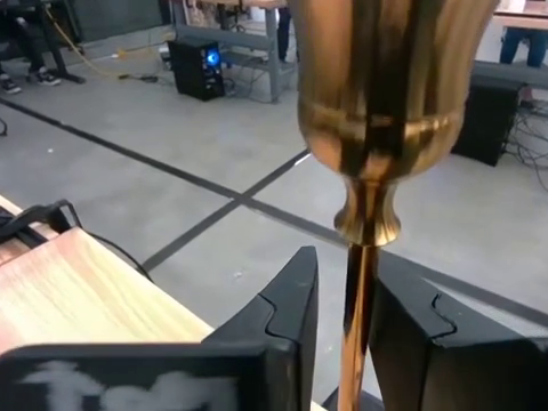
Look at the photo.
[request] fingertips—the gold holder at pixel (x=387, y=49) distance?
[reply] 0.068 m, roughly.
